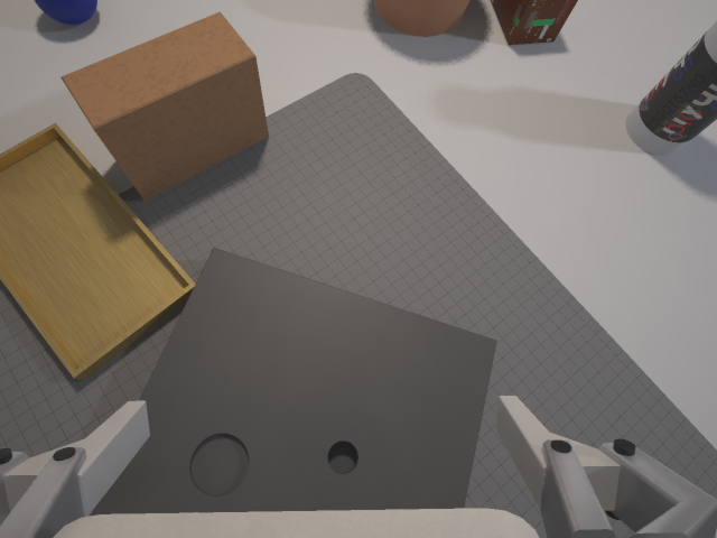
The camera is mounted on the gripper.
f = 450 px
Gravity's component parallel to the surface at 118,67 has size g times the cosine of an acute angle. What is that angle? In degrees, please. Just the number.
90
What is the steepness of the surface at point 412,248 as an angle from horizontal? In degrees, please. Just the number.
0
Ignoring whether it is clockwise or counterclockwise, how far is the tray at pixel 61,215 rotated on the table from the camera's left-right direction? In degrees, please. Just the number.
46
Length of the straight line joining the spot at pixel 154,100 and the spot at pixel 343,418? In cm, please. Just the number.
18.1
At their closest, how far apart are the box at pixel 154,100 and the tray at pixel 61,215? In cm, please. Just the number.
1.0
